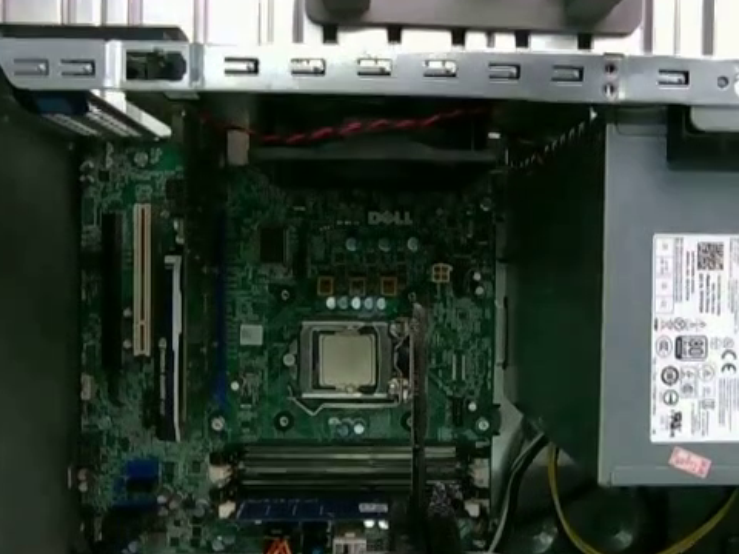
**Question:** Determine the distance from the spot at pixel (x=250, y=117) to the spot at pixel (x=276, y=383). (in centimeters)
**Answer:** 18.2 centimeters.

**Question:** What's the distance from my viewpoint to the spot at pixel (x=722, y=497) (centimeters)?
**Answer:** 29.5 centimeters.

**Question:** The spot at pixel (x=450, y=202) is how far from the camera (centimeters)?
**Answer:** 36.3 centimeters.

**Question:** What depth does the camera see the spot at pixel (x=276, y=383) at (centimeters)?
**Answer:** 36.3 centimeters.

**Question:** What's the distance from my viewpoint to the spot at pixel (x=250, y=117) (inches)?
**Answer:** 9.0 inches.

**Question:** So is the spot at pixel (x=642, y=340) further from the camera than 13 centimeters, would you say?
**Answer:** Yes.

